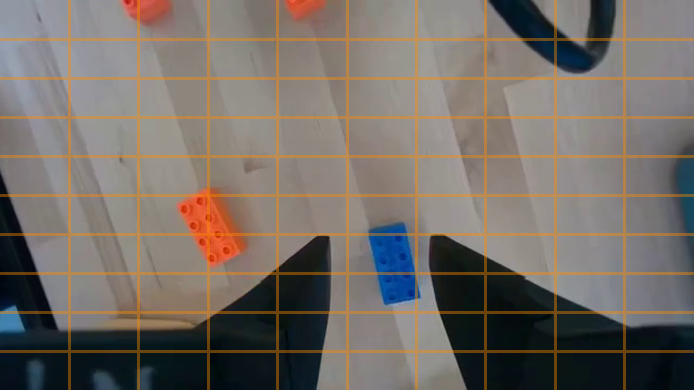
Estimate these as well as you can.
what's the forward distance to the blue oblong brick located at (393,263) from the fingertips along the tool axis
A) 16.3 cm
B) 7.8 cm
A
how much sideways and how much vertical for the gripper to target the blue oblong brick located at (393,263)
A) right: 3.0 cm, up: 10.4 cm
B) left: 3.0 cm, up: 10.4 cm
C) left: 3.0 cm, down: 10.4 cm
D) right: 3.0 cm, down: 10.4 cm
D
